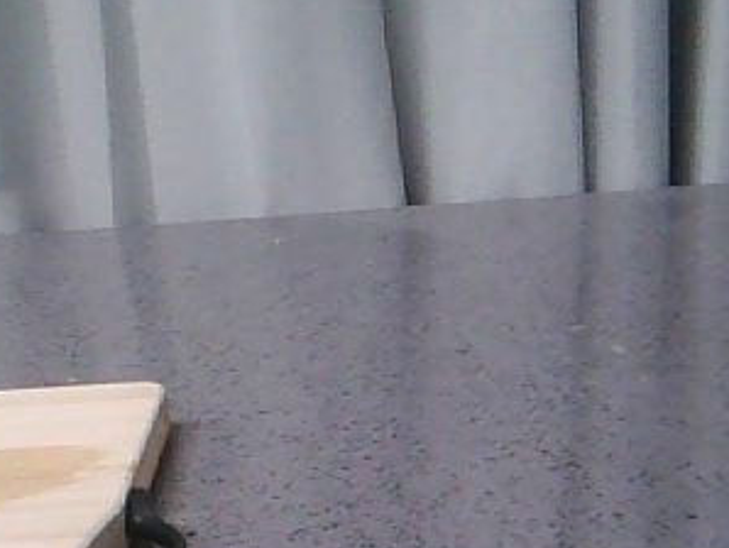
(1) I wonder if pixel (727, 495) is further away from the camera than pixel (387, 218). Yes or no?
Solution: No
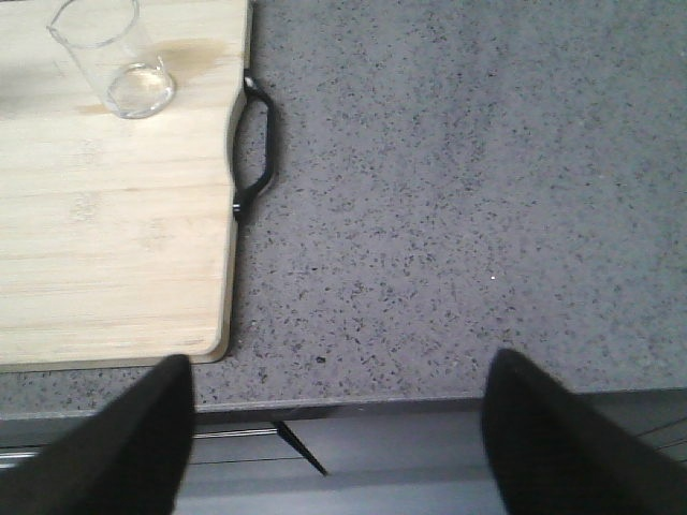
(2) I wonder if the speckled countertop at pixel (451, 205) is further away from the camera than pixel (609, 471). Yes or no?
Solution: Yes
